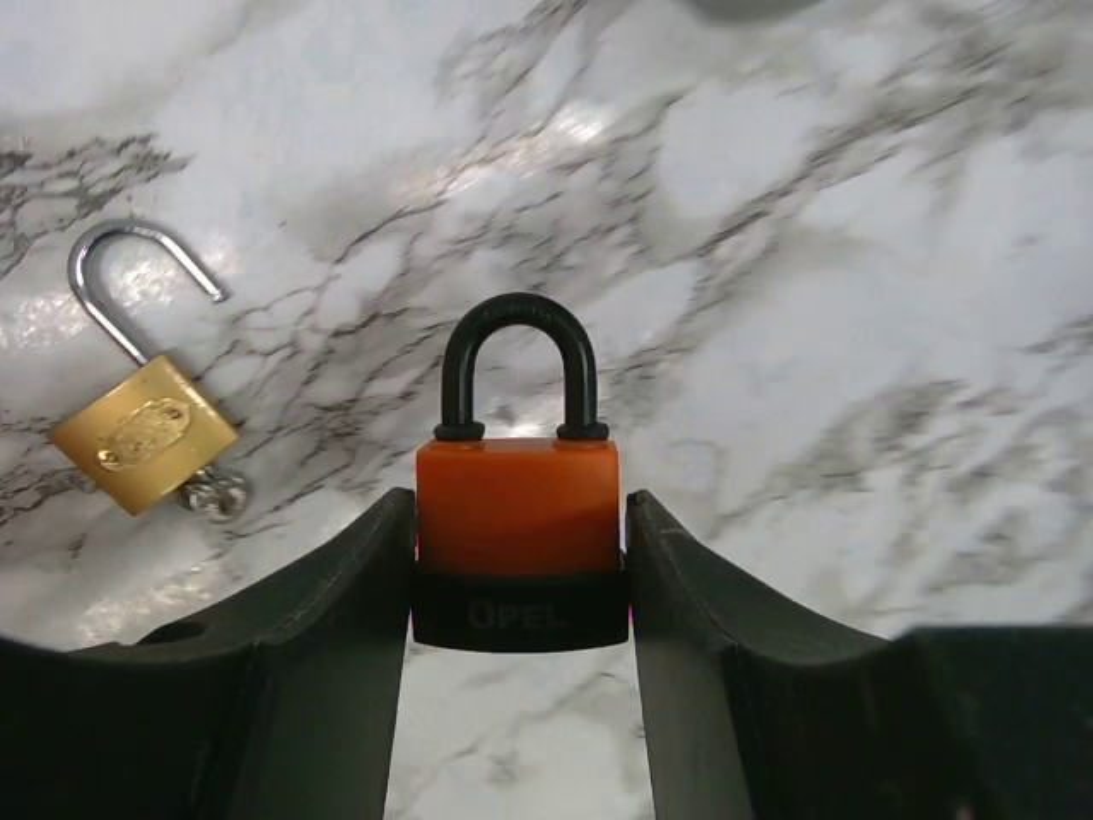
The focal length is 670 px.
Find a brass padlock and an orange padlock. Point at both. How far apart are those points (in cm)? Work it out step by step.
Brass padlock: at (140, 431), depth ~ 18.1 cm
Orange padlock: at (518, 496), depth ~ 13.1 cm
Gap in the image plane ~ 10.6 cm
Depth gap = 18.1 - 13.1 = 5.0 cm
Total distance = sqrt(gap in the image plane**2 + depth gap**2) = sqrt(10.6**2 + 5.0**2) = 11.7 cm
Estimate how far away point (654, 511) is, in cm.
12.7
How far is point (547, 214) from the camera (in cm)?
21.6
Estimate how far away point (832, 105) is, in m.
0.241
